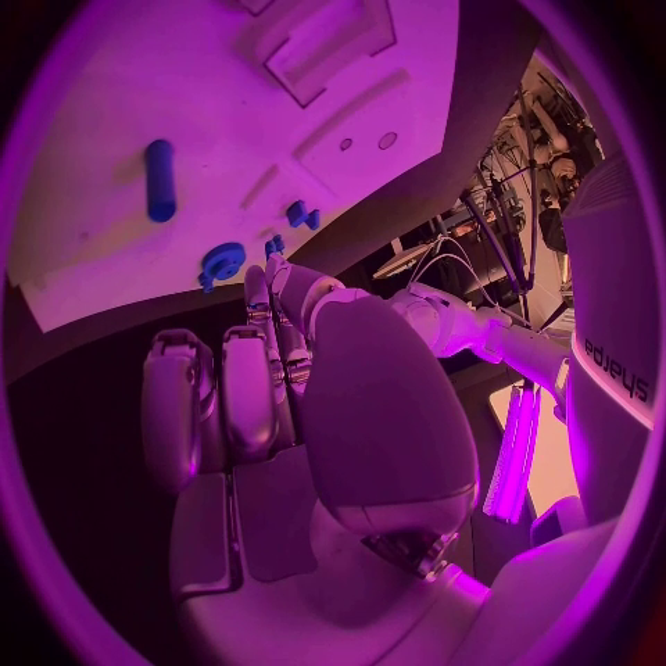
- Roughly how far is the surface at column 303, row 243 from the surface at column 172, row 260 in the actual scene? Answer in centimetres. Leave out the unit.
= 22.3
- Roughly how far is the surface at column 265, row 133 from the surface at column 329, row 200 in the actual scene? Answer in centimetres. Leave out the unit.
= 13.0
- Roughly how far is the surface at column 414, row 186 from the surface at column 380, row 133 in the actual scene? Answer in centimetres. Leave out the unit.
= 20.2
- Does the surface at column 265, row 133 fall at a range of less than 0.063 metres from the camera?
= no
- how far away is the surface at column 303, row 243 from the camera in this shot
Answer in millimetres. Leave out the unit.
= 332
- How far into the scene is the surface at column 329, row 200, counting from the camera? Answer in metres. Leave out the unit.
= 0.223
